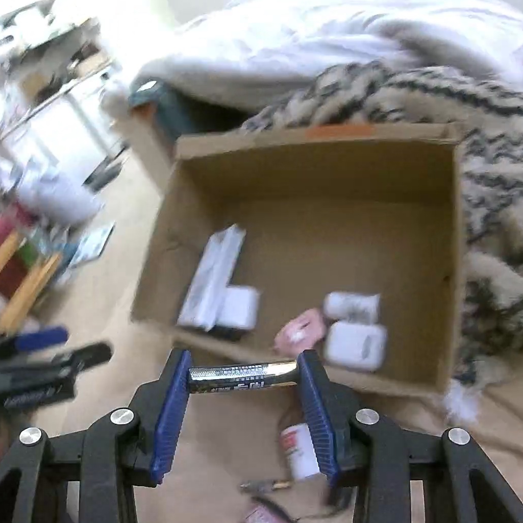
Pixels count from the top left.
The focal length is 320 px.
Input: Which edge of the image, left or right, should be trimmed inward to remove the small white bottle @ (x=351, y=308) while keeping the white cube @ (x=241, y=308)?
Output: right
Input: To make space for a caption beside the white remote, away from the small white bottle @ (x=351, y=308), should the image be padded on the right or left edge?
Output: left
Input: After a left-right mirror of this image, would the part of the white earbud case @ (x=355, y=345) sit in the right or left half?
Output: left
